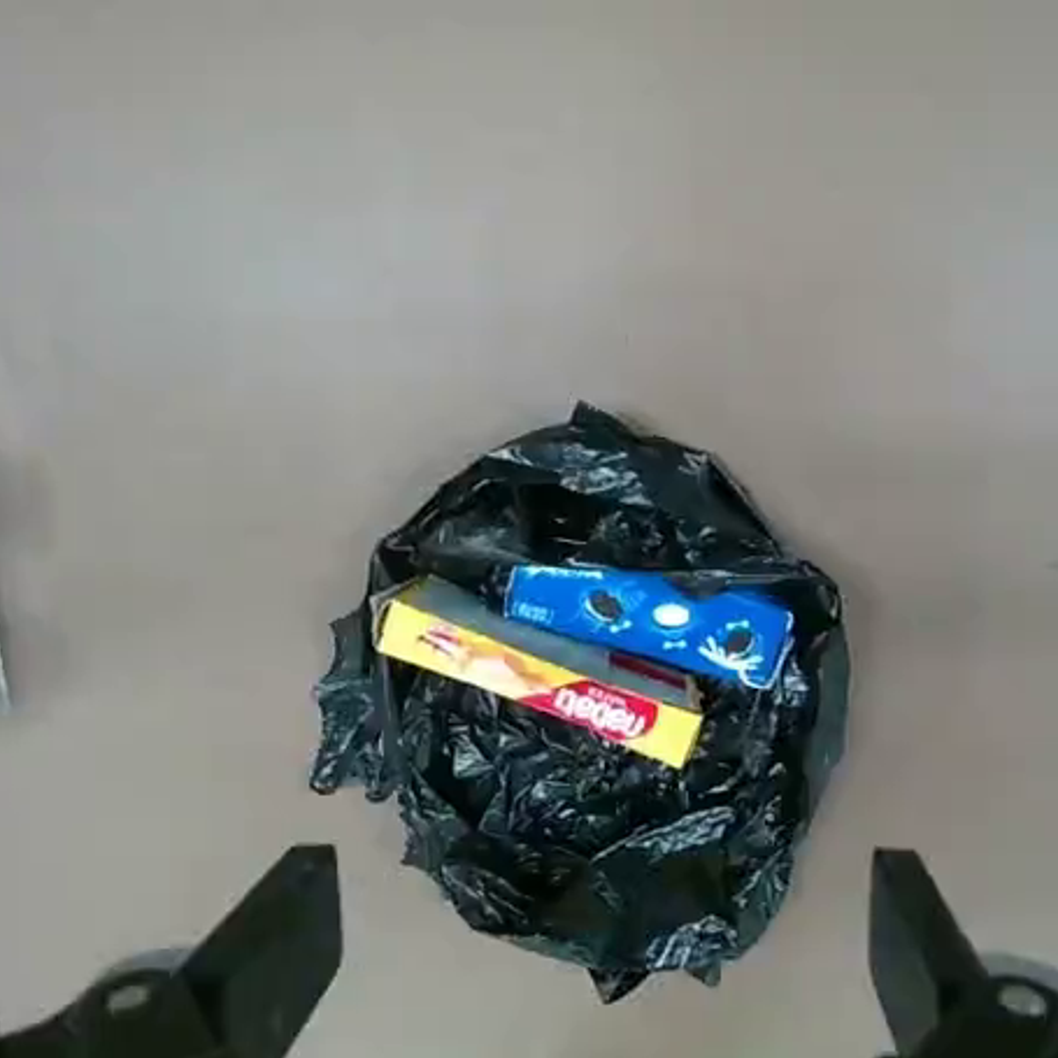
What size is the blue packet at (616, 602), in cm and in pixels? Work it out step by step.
Physical span ≈ 17.6 cm
Endpoints: (513, 575), (787, 649)
Span in the image = √((787 - 513)² + (649 - 575)²) = 284 px
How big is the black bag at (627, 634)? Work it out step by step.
Physical span ≈ 35.4 cm
Endpoints: (470, 923), (719, 466)
Span in the image = √((719 - 470)² + (923 - 466)²) = 520 px
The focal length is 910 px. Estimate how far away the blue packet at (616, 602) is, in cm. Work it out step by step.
Depth = focal length · physical span / span in the image = 910 · 17.6 / 284 = 56.4 cm
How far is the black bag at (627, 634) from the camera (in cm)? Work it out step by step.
Depth = focal length · physical span / span in the image = 910 · 35.4 / 520 = 62.0 cm
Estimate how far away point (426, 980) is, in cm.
69.2
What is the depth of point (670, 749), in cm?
54.8
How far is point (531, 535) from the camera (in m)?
0.521
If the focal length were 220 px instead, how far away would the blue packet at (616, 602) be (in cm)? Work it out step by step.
Depth = focal length · physical span / span in the image = 220 · 17.6 / 284 = 13.6 cm
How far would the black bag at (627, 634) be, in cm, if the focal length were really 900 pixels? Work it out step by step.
Depth = focal length · physical span / span in the image = 900 · 35.4 / 520 = 61.3 cm
